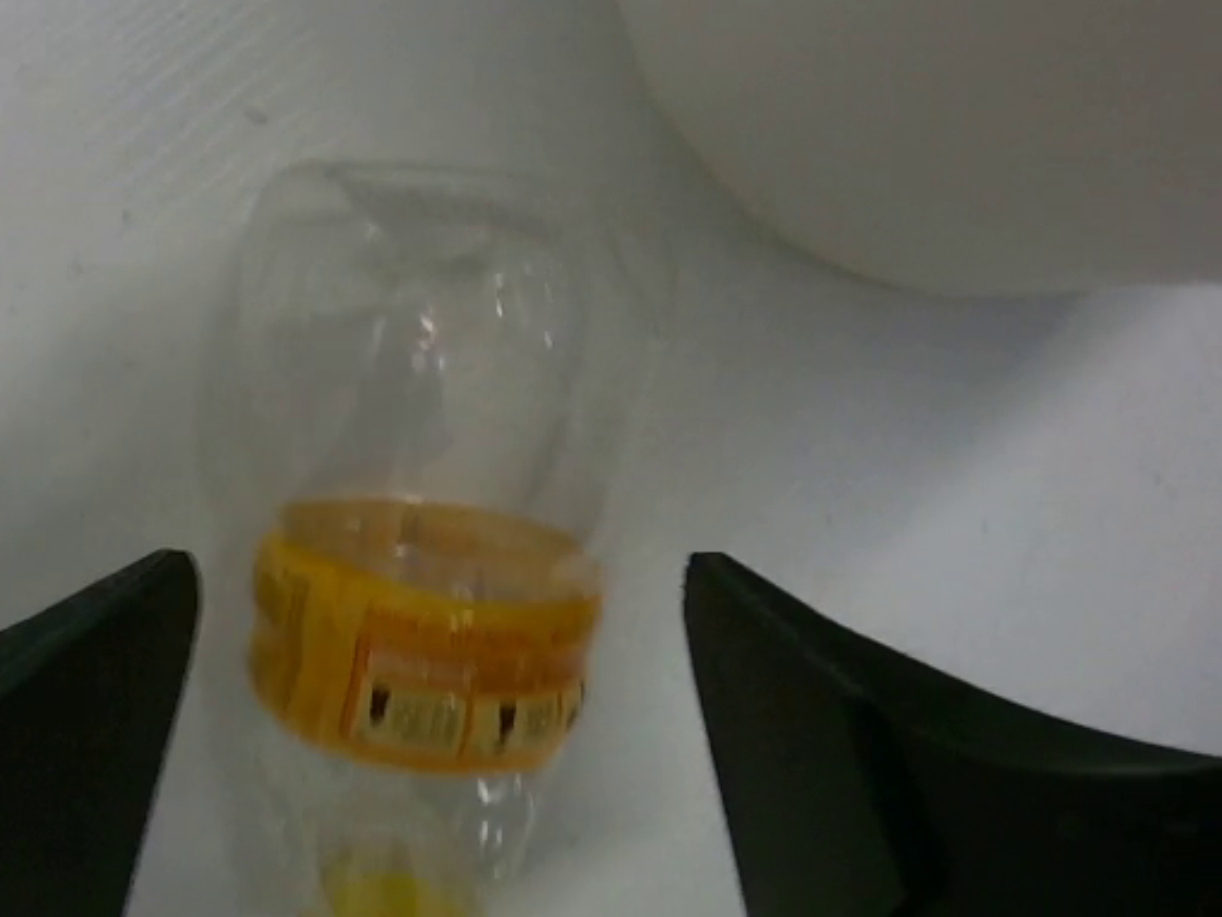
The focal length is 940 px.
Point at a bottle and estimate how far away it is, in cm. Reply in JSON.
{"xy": [445, 334], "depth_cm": 17.3}
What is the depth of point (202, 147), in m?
0.163
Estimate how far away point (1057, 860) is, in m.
0.054
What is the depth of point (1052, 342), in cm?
19.6
